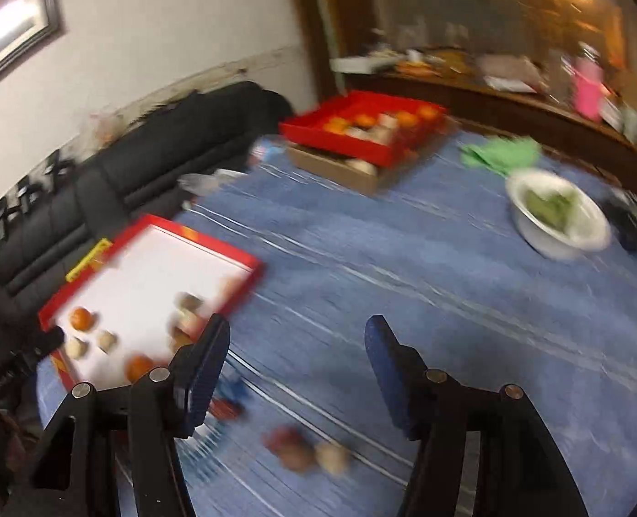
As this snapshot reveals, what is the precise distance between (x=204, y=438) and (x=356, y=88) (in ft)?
3.83

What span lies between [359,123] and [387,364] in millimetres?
470

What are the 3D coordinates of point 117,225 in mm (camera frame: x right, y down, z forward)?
(-833, -136, 951)

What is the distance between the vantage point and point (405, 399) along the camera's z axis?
72 mm

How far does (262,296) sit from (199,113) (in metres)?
1.11

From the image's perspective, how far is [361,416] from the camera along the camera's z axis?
19.1 cm

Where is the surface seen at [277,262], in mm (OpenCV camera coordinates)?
(-49, 5, 334)

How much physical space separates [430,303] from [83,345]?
406 mm

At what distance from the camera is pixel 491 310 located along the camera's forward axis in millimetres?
234

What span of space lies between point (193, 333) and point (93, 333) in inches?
6.99

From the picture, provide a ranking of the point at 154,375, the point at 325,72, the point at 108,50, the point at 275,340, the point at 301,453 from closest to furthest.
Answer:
the point at 154,375 → the point at 301,453 → the point at 275,340 → the point at 108,50 → the point at 325,72

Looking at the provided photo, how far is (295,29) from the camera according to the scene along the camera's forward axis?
1225 mm

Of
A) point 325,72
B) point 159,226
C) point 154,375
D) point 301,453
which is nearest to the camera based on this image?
point 154,375

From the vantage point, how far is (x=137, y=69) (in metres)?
0.89

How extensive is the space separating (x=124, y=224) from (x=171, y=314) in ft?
3.12

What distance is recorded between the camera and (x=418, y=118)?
479 millimetres

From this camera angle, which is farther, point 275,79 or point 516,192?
point 275,79

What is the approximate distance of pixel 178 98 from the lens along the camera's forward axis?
1091 millimetres

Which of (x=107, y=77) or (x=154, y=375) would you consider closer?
(x=154, y=375)

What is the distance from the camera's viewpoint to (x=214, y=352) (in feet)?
0.30

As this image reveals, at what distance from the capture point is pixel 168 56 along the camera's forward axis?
3.104 ft

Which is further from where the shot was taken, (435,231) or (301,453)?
(435,231)

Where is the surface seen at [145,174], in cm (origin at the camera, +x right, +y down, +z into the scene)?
(-71.5, -35.3, 97.8)
